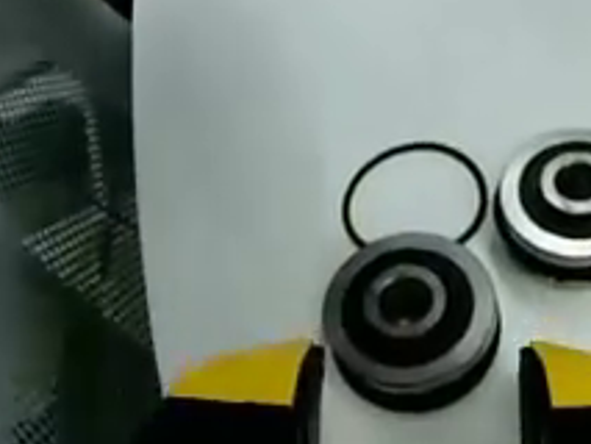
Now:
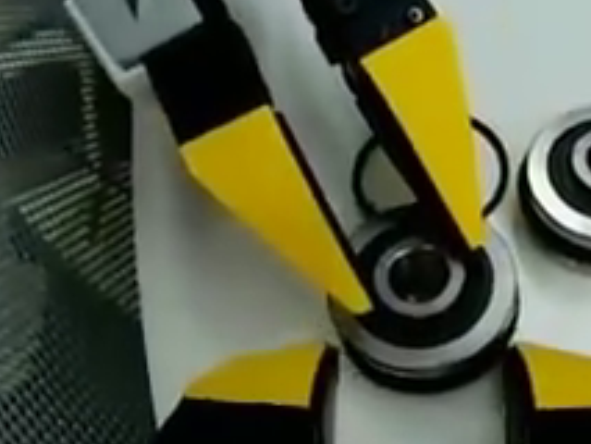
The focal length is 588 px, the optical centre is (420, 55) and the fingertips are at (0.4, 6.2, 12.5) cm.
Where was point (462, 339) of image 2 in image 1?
[447, 356]
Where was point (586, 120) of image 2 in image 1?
[554, 145]
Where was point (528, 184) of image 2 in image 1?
[502, 209]
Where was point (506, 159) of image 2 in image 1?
[484, 185]
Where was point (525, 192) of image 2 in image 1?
[500, 217]
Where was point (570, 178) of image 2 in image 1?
[540, 202]
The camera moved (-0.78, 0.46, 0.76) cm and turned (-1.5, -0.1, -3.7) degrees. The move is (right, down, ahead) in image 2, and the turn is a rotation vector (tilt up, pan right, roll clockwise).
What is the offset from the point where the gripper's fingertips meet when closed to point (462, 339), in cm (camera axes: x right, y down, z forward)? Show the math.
Match in image 1: (447, 356)
Lens distortion: too large to triangulate
Depth by eye: about 11.3 cm
Right of the camera: about 0.9 cm
Down from the camera: about 5.9 cm
From the fingertips = (right, down, depth) - fingertips = (0.9, 5.9, 11.3) - (0.4, 6.2, 12.5) = (0.5, -0.3, -1.2) cm
Between the fingers? yes
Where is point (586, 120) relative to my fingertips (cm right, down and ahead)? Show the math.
Match in image 1: (554, 145)
Lens distortion: small
Without the rotation = (554, 145) rotated by (1.5, 0.1, 3.7) degrees = (549, 138)
Disparity in x = 549 - 586 = -37 px
Pixels from centre = 549 - 420 = 129 px
Depth = (focal length * move right - pixels from centre * move ahead) / disparity = (588 * (-0.78) - 129 * 0.76) / (-37) = (-458.64 - 98.04) / (-37) = -556.68 / (-37) = 15.0 cm
Right of the camera = (x - centre x) * depth / focal length = (586 - 420) * 15.0 / 588 = 4.2 cm
Down from the camera = (y - centre y) * depth / focal length = (120 - 55) * 15.0 / 588 = 1.7 cm
From the fingertips = (right, down, depth) - fingertips = (4.2, 1.7, 15.0) - (0.4, 6.2, 12.5) = (3.8, -4.5, 2.5) cm
Between the fingers? no
